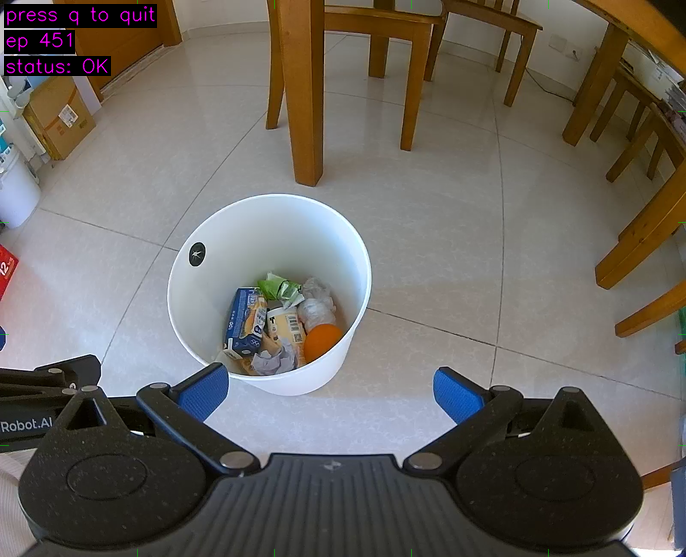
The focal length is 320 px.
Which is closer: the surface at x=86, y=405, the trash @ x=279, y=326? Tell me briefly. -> Looks like the surface at x=86, y=405.
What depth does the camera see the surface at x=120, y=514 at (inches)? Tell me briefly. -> Around 1.3 inches.
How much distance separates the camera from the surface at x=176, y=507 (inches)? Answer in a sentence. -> Its depth is about 1.5 inches.
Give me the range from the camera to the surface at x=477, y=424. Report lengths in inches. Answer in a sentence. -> It's roughly 2.7 inches from the lens.
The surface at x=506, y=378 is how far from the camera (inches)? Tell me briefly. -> 21.0 inches or so.
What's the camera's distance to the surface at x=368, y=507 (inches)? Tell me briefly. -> Around 1.8 inches.
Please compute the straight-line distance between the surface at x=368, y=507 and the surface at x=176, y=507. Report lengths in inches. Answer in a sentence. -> I'd say 1.3 inches.
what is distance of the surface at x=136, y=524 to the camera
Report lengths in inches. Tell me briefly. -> 1.3 inches or so.
